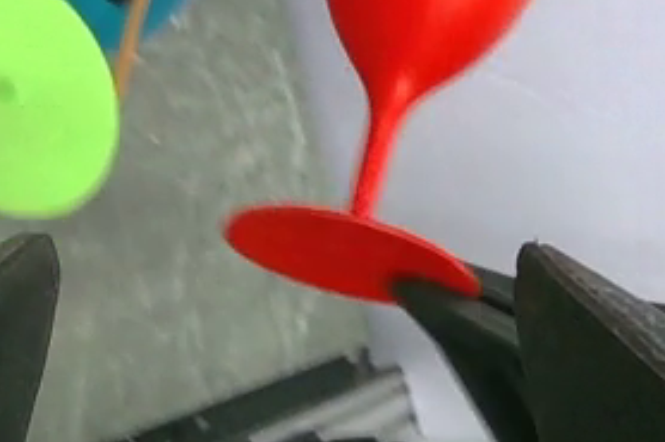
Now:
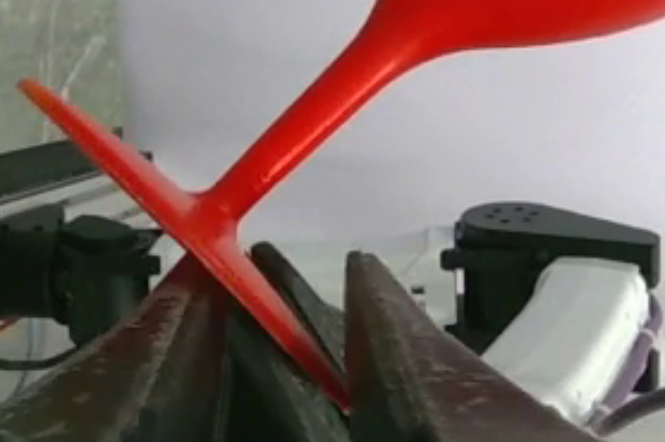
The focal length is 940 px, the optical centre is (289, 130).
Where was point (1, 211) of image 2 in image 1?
out of view
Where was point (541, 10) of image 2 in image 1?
moved
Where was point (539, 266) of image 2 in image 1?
out of view
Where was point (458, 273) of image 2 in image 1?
out of view
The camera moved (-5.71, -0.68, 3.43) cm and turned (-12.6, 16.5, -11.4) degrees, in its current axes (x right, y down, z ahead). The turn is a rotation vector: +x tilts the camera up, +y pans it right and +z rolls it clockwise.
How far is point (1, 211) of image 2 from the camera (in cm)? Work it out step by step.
Match in image 1: out of view, so can't triangulate
Depth ~ 71.0 cm
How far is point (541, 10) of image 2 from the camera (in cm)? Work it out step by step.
Match in image 1: it moved, so can't triangulate
Depth ~ 15.6 cm
